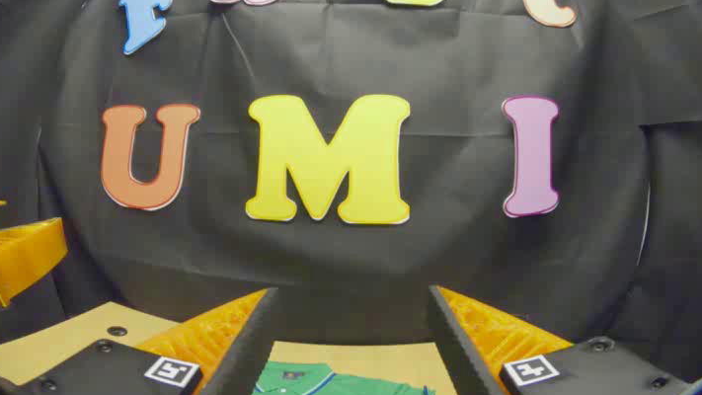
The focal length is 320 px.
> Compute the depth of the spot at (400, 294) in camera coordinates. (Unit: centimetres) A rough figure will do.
about 67 centimetres
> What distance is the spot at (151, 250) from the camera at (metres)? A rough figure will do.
about 0.65 metres
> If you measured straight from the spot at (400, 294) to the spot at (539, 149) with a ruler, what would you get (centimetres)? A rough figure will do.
about 48 centimetres
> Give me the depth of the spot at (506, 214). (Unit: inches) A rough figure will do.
about 25 inches
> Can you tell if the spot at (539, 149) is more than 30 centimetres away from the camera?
yes
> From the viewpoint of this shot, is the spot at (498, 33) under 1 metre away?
yes
